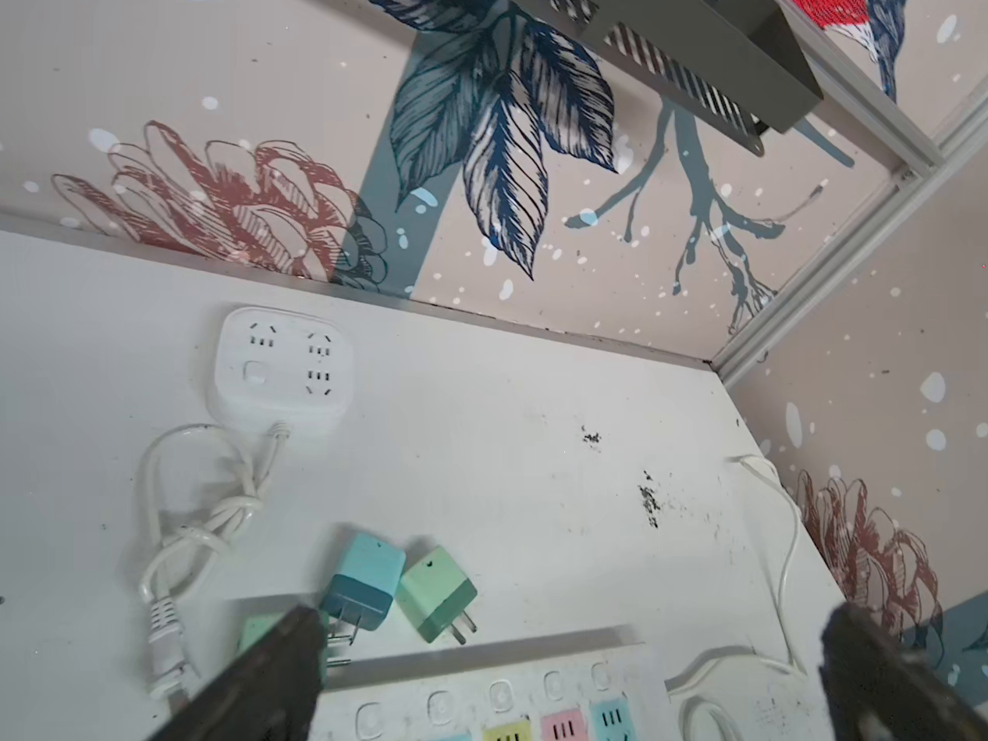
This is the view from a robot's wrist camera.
Does the white square socket need to be pushed right or left to be horizontally centred in the photo?
a. right
b. left

a

Which way, left or right, should the white square socket be dragged across the image to reach the white plastic power strip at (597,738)?
a. left
b. right

b

To put the teal rounded plastic plug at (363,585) where the white plastic power strip is, should it go right or left in the photo?
a. right
b. left

a

To be placed on the white square socket, does the teal rounded plastic plug have to go down or up in the frame?
a. down
b. up

b

